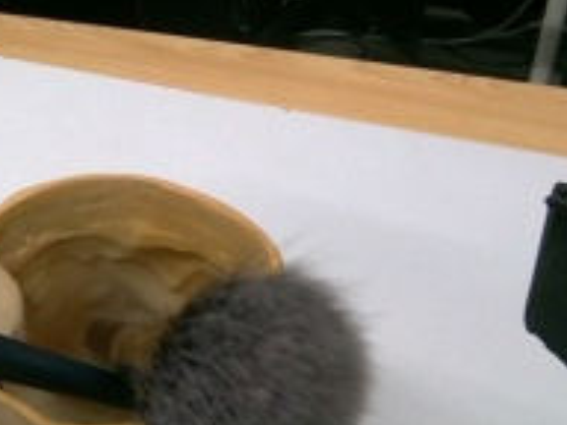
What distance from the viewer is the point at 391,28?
1695 mm

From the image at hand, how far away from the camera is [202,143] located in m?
0.307

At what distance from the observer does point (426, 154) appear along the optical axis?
11.45 inches

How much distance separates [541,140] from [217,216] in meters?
0.234

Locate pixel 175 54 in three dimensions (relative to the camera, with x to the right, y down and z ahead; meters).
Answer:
(-0.072, -0.107, 0.424)

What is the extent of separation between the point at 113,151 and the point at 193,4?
48.57 inches

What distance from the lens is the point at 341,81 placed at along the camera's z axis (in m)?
0.386

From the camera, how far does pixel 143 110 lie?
333 mm

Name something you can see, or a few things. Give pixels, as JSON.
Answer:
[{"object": "brush", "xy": [240, 379]}]

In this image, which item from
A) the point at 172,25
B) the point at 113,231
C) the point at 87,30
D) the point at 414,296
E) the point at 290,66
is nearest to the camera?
the point at 113,231

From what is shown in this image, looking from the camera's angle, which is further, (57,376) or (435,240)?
(435,240)

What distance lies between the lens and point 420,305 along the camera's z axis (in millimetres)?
223

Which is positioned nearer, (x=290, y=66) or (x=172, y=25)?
(x=290, y=66)

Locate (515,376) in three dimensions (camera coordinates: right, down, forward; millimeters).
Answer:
(64, 47, 202)

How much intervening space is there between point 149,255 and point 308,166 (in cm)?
13.7

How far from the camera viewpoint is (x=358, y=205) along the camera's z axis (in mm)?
265

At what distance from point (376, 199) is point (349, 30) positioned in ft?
5.775

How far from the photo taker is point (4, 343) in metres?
0.111
